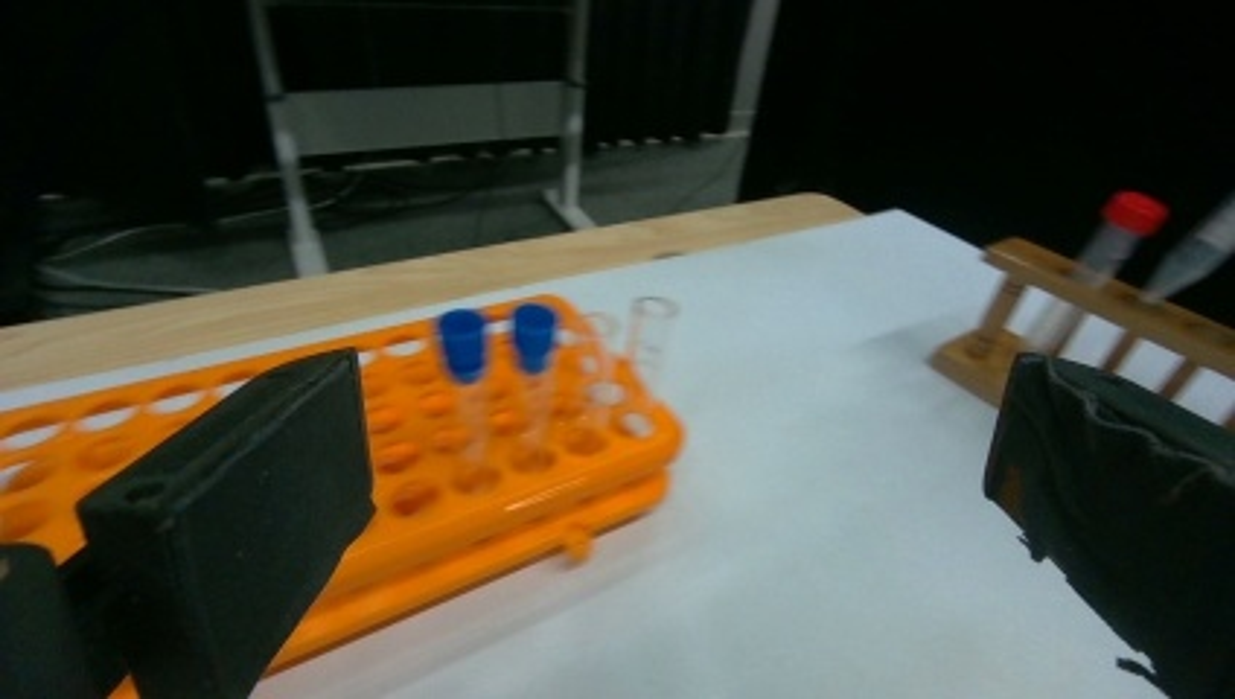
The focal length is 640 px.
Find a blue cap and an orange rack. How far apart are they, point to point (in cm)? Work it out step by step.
Blue cap: at (461, 327), depth ≈ 18.8 cm
Orange rack: at (455, 531), depth ≈ 21.9 cm
Gap across the image ≈ 7.0 cm
Depth gap = 21.9 - 18.8 = 3.1 cm
Total distance = sqrt(gap across the image^2 + depth gap^2) = sqrt(7.0^2 + 3.1^2) = 7.7 cm
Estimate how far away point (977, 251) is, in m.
0.551
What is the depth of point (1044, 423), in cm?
7.6
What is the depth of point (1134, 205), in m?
0.297
